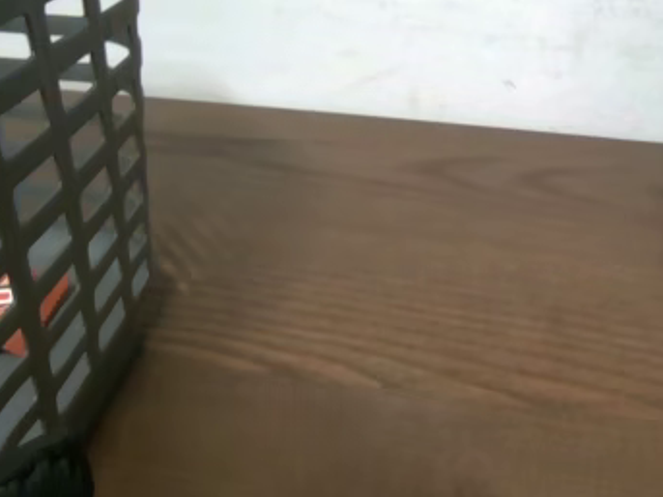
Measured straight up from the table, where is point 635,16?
about 10.9 centimetres
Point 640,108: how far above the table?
about 2.9 centimetres
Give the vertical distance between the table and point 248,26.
about 7.2 centimetres
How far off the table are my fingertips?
about 16.2 centimetres
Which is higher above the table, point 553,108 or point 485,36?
point 485,36
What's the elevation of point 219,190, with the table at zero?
about 0.0 centimetres
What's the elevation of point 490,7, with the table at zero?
about 10.7 centimetres
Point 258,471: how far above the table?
about 0.0 centimetres
